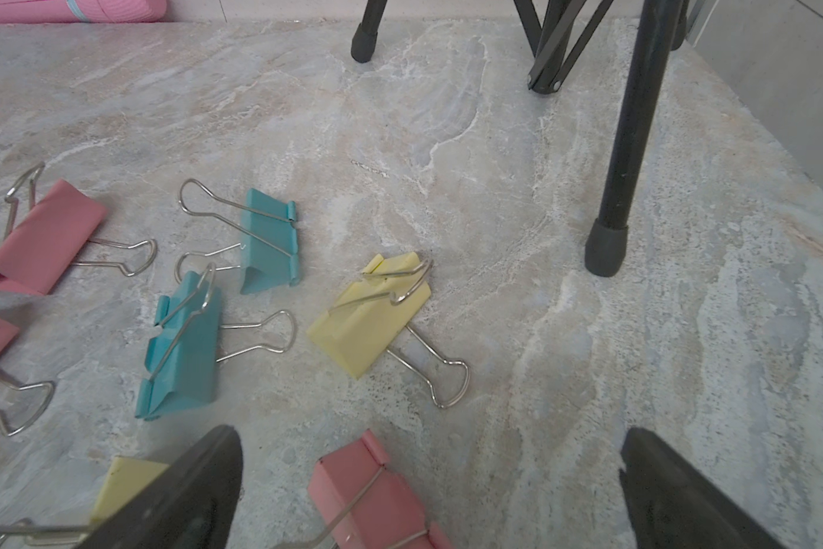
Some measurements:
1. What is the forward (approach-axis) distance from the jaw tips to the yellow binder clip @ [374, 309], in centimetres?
about 7 cm
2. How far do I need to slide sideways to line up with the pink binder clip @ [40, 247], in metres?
left 0.19 m
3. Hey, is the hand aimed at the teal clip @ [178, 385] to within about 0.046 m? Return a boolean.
false
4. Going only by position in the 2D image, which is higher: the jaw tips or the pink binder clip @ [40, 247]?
the pink binder clip @ [40, 247]
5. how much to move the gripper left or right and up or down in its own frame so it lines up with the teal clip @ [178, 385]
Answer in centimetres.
left 10 cm and down 3 cm
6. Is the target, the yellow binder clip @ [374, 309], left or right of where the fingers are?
left
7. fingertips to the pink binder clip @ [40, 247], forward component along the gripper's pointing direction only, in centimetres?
about 10 cm
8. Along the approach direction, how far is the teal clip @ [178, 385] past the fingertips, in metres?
about 0.04 m
